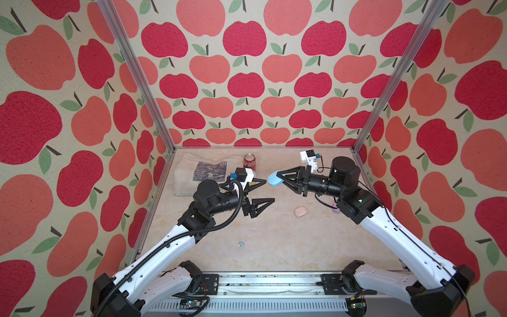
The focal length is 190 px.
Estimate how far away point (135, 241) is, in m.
0.912
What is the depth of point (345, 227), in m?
0.899
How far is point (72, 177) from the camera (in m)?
0.591
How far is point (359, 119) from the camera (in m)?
1.108
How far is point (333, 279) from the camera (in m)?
0.765
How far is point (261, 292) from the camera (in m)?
0.739
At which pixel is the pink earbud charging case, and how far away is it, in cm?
(299, 211), 92.8 cm
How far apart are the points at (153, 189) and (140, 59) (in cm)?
64.2
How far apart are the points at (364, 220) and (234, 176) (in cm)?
35.4
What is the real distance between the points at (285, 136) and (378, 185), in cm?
58.7
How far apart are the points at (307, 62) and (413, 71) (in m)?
0.452
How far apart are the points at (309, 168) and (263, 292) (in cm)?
51.8
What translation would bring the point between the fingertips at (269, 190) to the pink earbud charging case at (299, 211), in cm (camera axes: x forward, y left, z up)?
30.3, -17.1, -14.3
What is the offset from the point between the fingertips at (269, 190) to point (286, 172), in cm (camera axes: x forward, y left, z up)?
-0.9, -5.2, 5.8
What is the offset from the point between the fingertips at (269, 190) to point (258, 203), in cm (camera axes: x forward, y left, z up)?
-6.8, 3.8, -2.9
